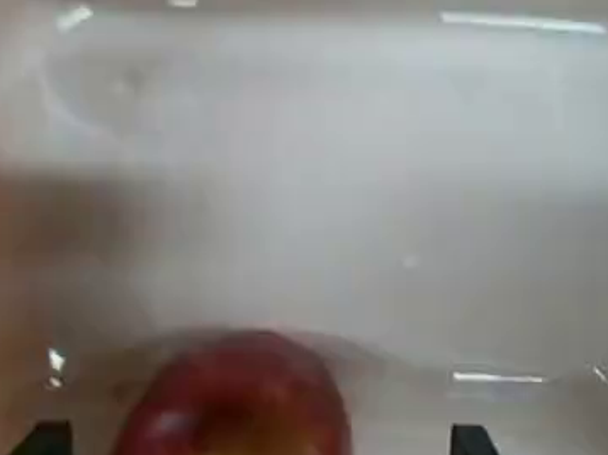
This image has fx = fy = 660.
Input: What is the depth value of pixel (503,393), in m? Digits only.
Output: 0.245
Input: Could you estimate how far pixel (192,170) is from the camera, in m? Digits only.
Output: 0.232
Input: What's the distance from my viewpoint to pixel (180,221), in m? Digits only.
Output: 0.236
Input: quick q: pixel (340,376) under 0.1 metres from the cam? True or false?
Output: false
